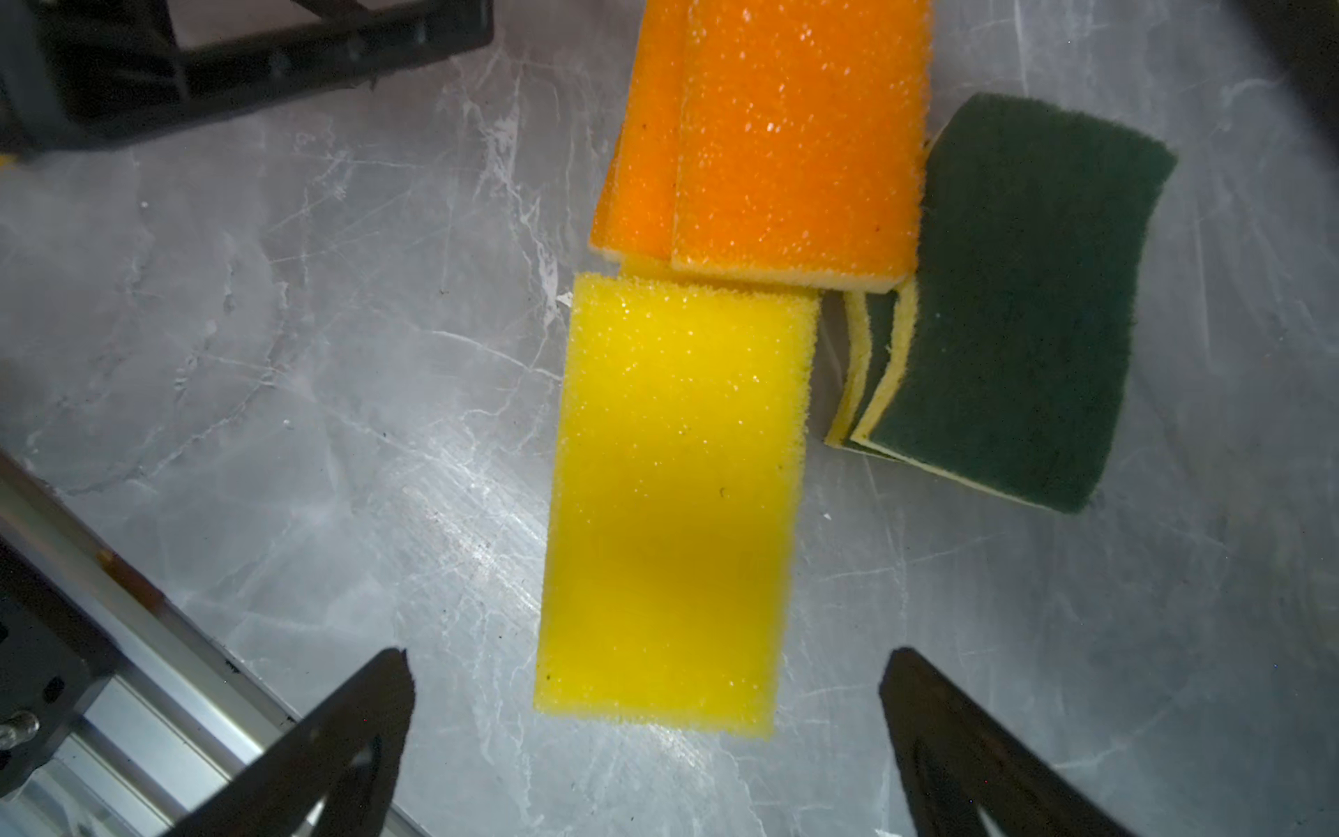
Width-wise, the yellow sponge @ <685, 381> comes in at 67 mm.
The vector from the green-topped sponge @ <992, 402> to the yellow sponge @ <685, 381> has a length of 95 mm.
